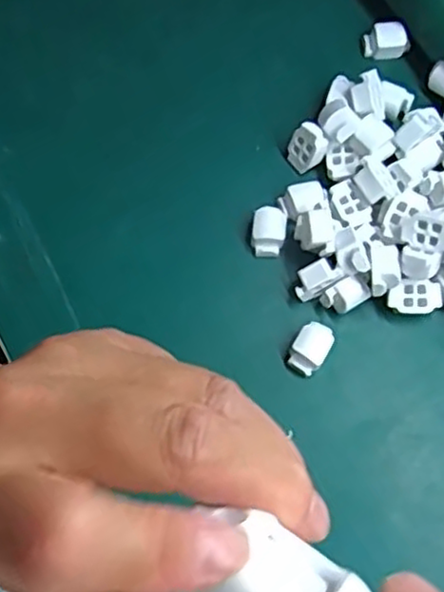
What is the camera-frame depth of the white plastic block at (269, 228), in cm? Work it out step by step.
Opposite edges: (269, 205), (269, 257)
True size across the view ≈ 2.8 cm
Size in pixels = 257 - 205 = 52 px
Focal length ≈ 690 px
Depth = focal length · true size / size in pixels = 690 · 2.8 / 52 = 37.2 cm
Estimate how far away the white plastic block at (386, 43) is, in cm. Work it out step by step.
Opposite edges: (362, 40), (409, 40)
True size across the view ≈ 2.9 cm
Size in pixels = 409 - 362 = 47 px
Depth = focal length · true size / size in pixels = 690 · 2.9 / 47 = 42.6 cm
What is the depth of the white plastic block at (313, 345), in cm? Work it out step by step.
Opposite edges: (325, 325), (296, 371)
True size across the view ≈ 2.8 cm
Size in pixels = √((325 - 296)² + (371 - 325)²) = 54 px
Depth = focal length · true size / size in pixels = 690 · 2.8 / 54 = 35.8 cm
